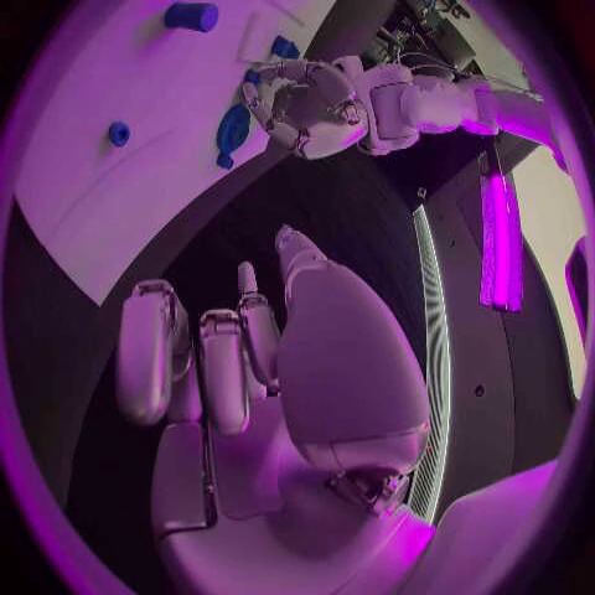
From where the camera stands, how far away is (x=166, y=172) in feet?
0.446

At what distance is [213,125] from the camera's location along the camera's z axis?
154mm

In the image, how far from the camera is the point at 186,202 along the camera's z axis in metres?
0.203

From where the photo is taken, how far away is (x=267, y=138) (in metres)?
0.306

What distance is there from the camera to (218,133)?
16.9 centimetres

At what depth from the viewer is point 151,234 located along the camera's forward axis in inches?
6.57

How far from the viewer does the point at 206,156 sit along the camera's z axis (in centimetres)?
18.2
